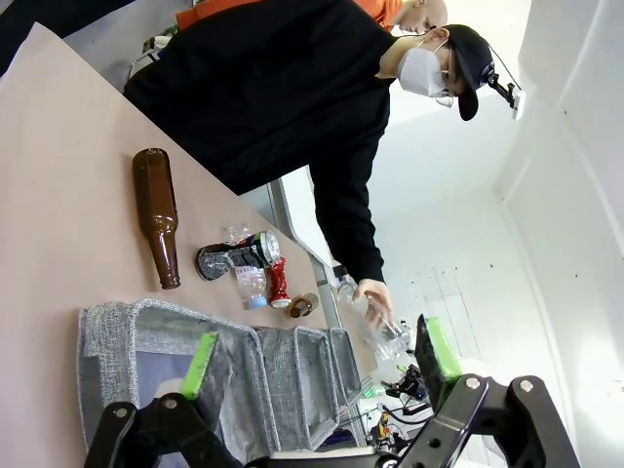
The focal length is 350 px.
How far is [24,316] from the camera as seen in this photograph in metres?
0.23

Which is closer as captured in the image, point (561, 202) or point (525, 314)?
point (561, 202)

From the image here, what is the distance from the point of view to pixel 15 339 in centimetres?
20.8

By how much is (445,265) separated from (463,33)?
3311 millimetres

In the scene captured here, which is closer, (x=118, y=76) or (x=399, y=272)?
(x=118, y=76)

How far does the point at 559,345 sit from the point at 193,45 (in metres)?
3.90

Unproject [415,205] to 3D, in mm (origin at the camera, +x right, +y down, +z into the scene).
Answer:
(1126, -378, 3734)

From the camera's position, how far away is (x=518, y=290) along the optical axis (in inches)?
129.19

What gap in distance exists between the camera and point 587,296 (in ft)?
7.22

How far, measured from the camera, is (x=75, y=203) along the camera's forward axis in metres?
0.33

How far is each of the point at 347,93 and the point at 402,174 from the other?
250.1cm

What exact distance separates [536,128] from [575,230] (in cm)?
84.1

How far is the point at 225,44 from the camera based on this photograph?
1.997 feet

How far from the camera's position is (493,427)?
0.09m

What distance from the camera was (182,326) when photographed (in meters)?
0.41

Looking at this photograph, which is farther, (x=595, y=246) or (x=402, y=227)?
(x=402, y=227)

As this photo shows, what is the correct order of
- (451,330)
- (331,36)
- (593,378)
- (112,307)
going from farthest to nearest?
1. (451,330)
2. (593,378)
3. (331,36)
4. (112,307)

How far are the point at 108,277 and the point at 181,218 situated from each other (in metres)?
0.22

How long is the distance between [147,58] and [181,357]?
2.34 m

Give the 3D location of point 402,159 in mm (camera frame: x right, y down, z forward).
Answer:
(769, -691, 2915)

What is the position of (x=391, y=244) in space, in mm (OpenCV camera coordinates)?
(899, 51, 3963)

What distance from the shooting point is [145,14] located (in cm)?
200.6

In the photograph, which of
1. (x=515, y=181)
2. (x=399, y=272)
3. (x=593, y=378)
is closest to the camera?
(x=593, y=378)
